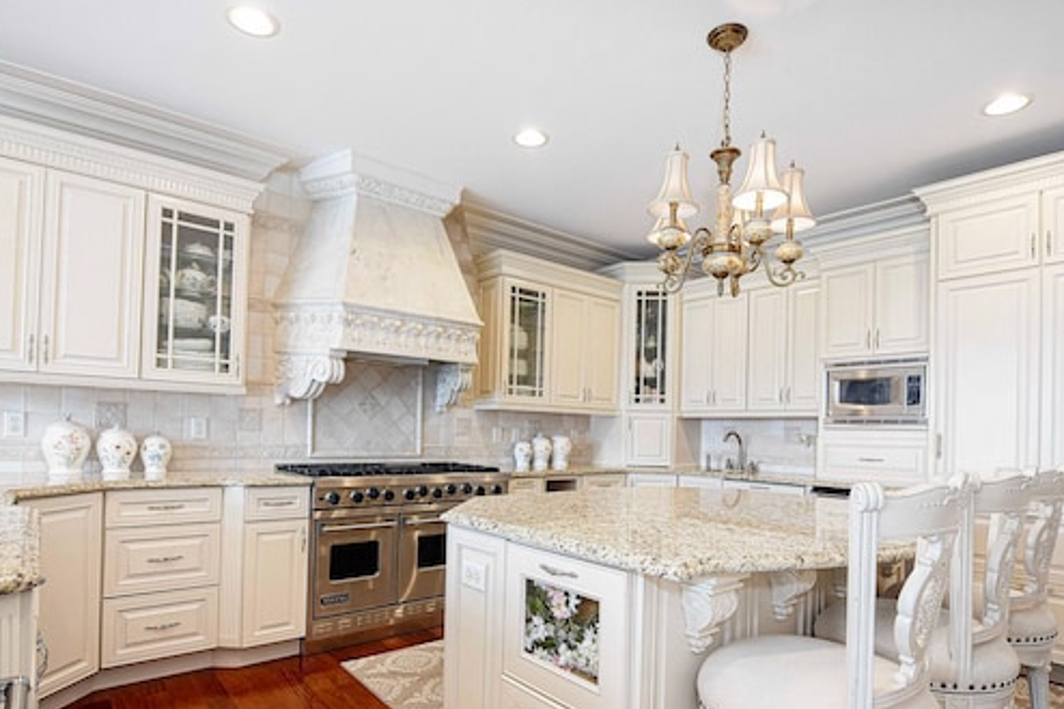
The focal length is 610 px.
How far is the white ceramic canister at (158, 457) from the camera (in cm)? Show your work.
Edge pixels: (156, 434), (156, 480)
True size ≈ 23.1 cm
Size in the image = 480 − 434 = 46 px
Distance = focal length × true size ÷ size in the image = 610 × 23.1 ÷ 46 = 306.3 cm
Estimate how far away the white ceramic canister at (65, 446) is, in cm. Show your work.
Edge pixels: (65, 418), (65, 483)
True size ≈ 29.9 cm
Size in the image = 483 − 418 = 65 px
Distance = focal length × true size ÷ size in the image = 610 × 29.9 ÷ 65 = 280.6 cm
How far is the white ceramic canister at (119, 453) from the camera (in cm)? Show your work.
Edge pixels: (116, 425), (116, 481)
True size ≈ 26.8 cm
Size in the image = 481 − 425 = 56 px
Distance = focal length × true size ÷ size in the image = 610 × 26.8 ÷ 56 = 291.9 cm
